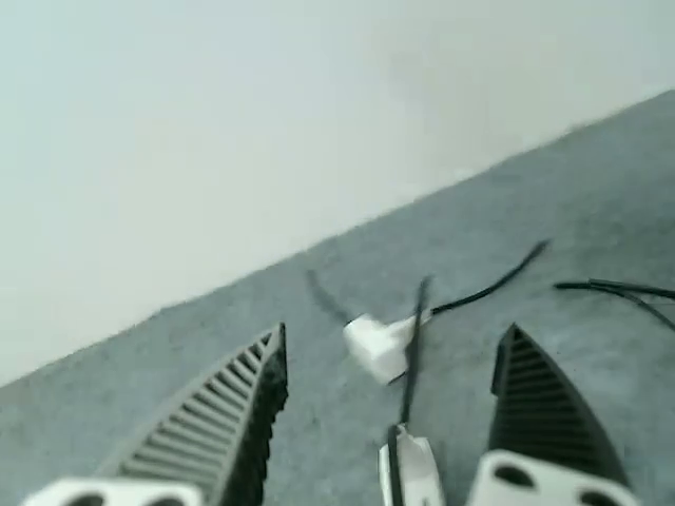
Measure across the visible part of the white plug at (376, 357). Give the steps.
True size ≈ 4.0 cm
Edges: (376, 378), (378, 321)
Size in pixels = √((378 − 376)² + (378 − 321)²) = 57 px
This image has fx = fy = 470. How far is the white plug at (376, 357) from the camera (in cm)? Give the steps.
Distance from the camera = focal length × true size / size in pixels = 470 × 4.0 / 57 = 33.0 cm
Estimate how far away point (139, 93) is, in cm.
41.0
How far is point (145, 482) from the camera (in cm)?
7.4
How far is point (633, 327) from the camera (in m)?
0.308
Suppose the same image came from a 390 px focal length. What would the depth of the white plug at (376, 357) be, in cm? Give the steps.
Distance from the camera = focal length × true size / size in pixels = 390 × 4.0 / 57 = 27.4 cm
